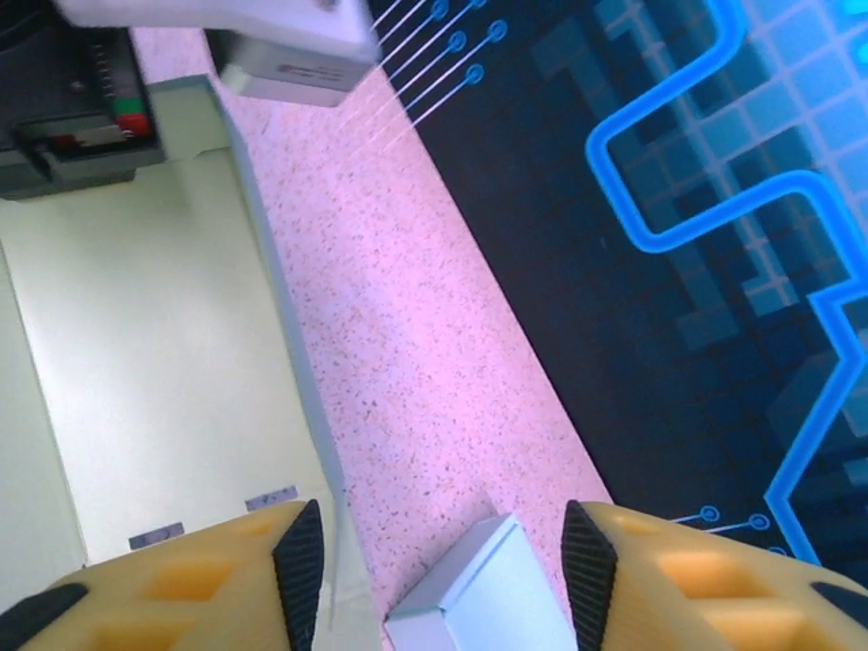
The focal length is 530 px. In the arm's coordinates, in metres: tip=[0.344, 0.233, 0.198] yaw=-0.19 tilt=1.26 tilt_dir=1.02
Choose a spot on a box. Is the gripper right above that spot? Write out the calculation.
Box: pixel (486, 597)
Where the gripper would land: (68, 630)
Gap right in the picture ≈ 0.197 m
Gap up in the picture ≈ 0.033 m
Picture right, in the arm's axes = (cos(yaw), sin(yaw)) = (cos(-0.19), sin(-0.19)) = (0.982, -0.189)
Picture up, in the arm's axes = (-sin(yaw), cos(yaw)) = (0.189, 0.982)
Move = gap right × picture right + gap up × picture up = 0.197 × (0.982, -0.189) + 0.033 × (0.189, 0.982) = (0.200, -0.005) m
Target = tip + move = (0.344, 0.233) + (0.200, -0.005) = (0.544, 0.228) m
Distance to move = √(0.200² + (-0.005)²) = 0.200 m
Lined up (within 0.02 m)? 0.200 ≥ 0.02, so no
